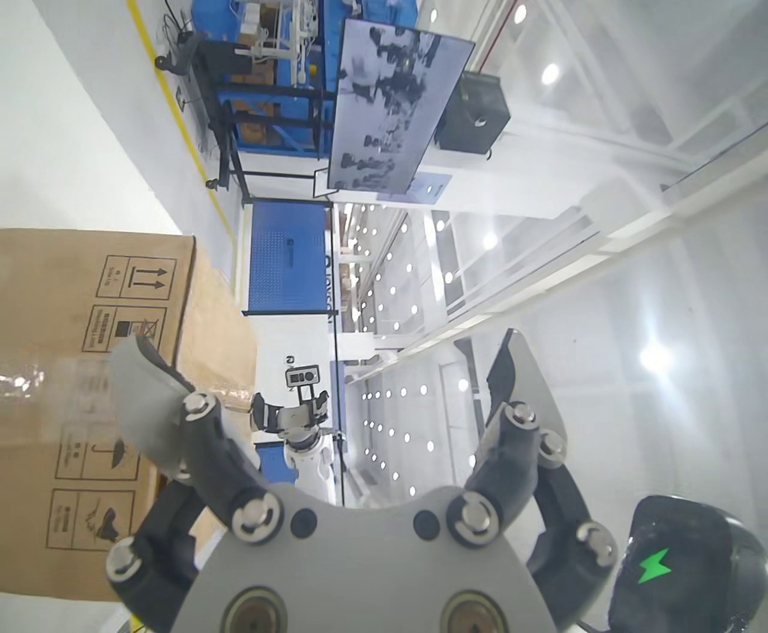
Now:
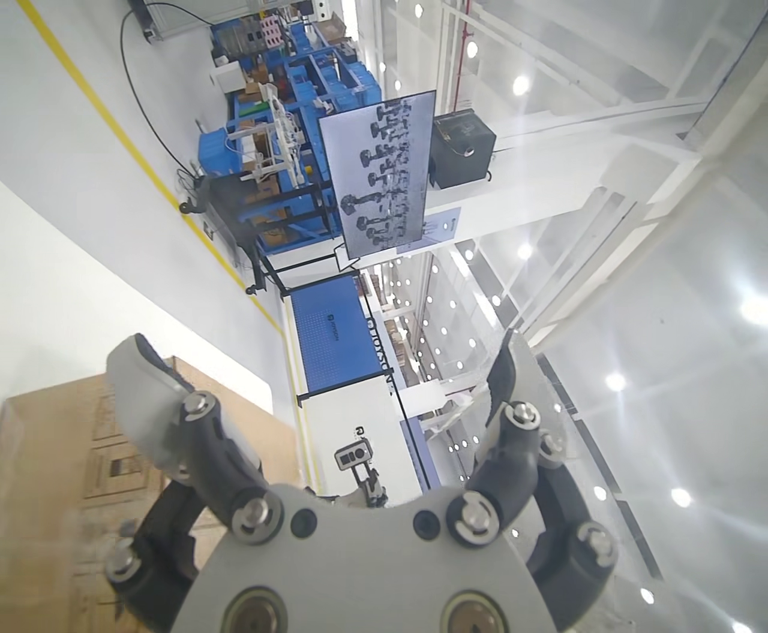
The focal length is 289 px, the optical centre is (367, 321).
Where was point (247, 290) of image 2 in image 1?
[208, 183]
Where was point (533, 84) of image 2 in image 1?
[561, 79]
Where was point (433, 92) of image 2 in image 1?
[472, 44]
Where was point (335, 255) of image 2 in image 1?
[313, 178]
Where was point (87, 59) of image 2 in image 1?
out of view
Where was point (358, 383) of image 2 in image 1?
[300, 315]
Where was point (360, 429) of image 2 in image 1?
[290, 358]
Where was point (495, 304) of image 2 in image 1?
[447, 281]
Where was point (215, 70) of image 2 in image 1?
out of view
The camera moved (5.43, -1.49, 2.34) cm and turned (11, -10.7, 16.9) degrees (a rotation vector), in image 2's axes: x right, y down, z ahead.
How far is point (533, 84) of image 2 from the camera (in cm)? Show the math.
Match in image 1: (561, 79)
Lens distortion: too large to triangulate
Estimated depth ≈ 387.2 cm
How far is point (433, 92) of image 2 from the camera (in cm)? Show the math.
Match in image 1: (472, 44)
Lens distortion: too large to triangulate
Estimated depth ≈ 176.1 cm
